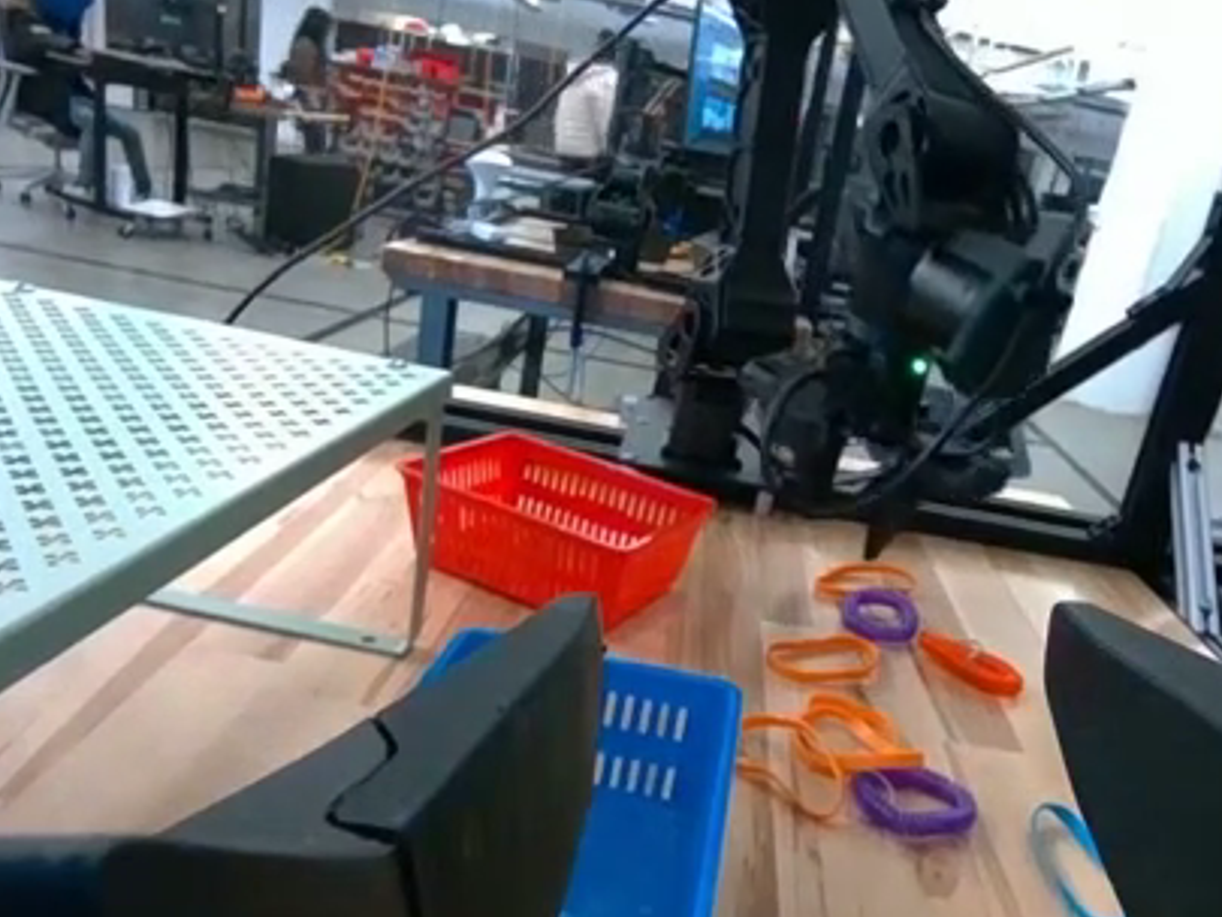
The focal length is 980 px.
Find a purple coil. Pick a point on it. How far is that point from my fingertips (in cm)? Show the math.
Where the fingertips would meet: pixel (833, 660), depth ≈ 11.0 cm
Purple coil: pixel (873, 601), depth ≈ 61.3 cm
Forward = object depth − fingertip depth = 61.3 − 11.0 = 50.3 cm
Right of the fingertips ≈ 7.2 cm
Down from the fingertips ≈ 5.1 cm
Total distance = √(forward² + right² + down²) = √(50.3² + 7.2² + 5.1²) = 51.1 cm
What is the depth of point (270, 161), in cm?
332.0
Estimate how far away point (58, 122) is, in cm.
351.4
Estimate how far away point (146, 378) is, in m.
0.347
